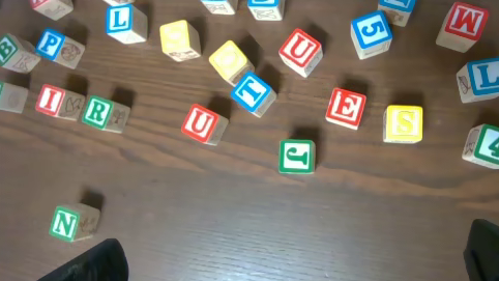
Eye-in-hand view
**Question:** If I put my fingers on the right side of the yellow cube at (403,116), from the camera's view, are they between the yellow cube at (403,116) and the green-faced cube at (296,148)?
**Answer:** no

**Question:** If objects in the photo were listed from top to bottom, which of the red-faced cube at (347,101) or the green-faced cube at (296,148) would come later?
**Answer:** the green-faced cube

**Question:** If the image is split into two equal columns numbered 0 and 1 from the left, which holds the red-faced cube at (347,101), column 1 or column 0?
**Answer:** column 1

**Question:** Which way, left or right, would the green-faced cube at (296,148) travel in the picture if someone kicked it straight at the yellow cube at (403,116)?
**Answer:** right

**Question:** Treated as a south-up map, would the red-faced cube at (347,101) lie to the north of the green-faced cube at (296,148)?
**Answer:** no

